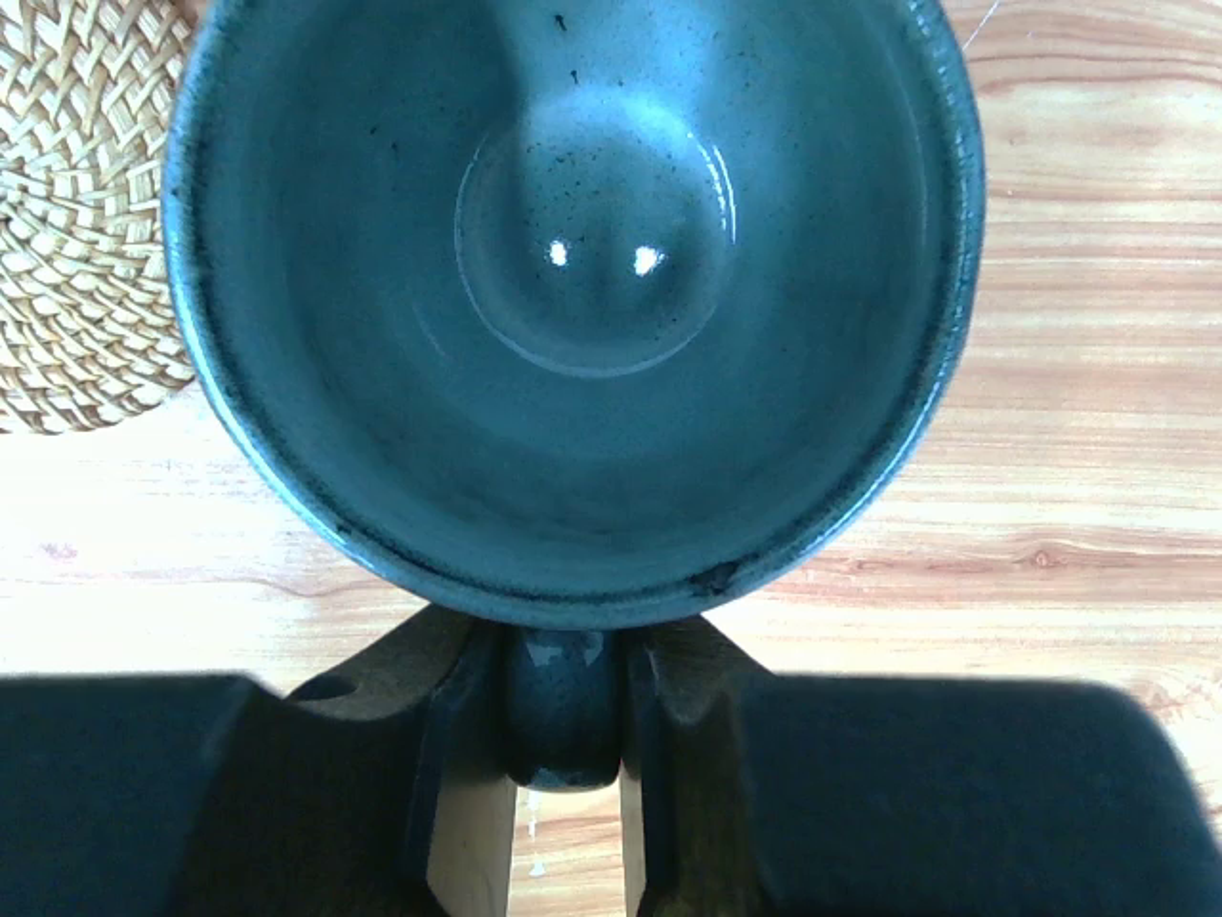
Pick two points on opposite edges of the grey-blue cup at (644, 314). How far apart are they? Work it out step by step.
Physical span ≈ 8.5 cm
Edges: (178, 314), (969, 314)
Span in the image = 969 − 178 = 791 px
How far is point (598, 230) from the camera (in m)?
0.12
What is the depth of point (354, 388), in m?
0.10
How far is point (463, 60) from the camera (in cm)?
10.4
